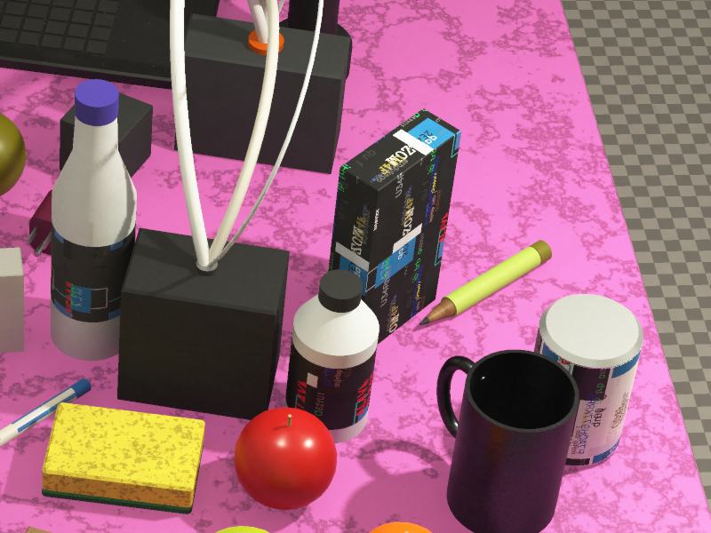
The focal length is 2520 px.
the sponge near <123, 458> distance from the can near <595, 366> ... 1.1 feet
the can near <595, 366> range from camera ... 5.7 feet
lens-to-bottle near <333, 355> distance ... 5.8 feet
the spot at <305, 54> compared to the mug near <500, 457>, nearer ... The mug near <500, 457>
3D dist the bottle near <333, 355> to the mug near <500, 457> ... 0.5 feet
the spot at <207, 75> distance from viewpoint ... 6.5 feet
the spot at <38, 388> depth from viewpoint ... 6.0 feet
